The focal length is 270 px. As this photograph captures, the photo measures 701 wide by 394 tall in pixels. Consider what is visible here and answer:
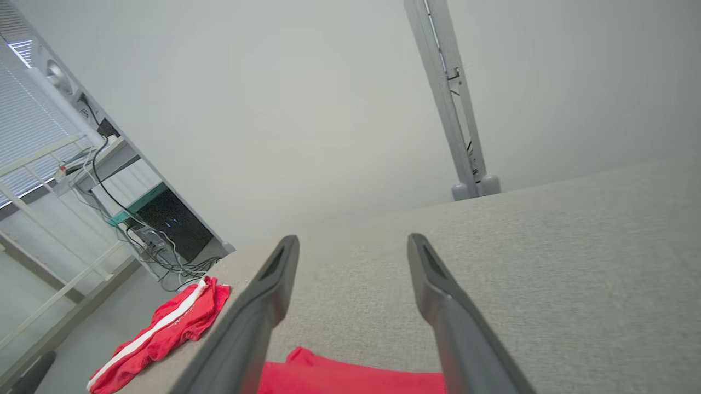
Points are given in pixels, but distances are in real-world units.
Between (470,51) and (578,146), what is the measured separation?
0.31 meters

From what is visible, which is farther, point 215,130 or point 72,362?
point 72,362

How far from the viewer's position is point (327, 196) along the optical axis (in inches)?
33.14

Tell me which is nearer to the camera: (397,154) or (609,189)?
(609,189)

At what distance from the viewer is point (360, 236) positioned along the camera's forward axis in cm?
46.3

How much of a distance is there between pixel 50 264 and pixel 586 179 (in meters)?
2.80

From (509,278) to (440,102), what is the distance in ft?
1.44

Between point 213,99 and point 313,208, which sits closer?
point 213,99

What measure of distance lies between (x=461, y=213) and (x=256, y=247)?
48.1 cm

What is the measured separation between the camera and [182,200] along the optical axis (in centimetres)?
106.0

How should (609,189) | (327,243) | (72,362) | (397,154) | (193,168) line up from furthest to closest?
(72,362) > (193,168) > (397,154) > (327,243) > (609,189)

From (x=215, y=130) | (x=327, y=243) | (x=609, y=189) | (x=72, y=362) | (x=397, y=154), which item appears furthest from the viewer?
(x=72, y=362)

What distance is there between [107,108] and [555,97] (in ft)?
4.24

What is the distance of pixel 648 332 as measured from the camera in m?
0.18

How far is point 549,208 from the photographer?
332 millimetres

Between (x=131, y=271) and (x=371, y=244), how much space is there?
248.4cm

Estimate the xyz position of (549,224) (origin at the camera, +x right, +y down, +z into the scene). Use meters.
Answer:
(0.231, 0.032, 0.309)

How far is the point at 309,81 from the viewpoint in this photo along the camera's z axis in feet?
2.14

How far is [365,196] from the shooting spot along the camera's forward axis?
80.0 centimetres

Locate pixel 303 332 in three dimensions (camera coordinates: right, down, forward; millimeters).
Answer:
(-57, 169, 335)

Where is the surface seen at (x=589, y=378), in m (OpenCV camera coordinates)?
(0.167, 0.128, 0.180)

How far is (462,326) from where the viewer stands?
6.5 centimetres

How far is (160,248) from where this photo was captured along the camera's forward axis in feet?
4.97
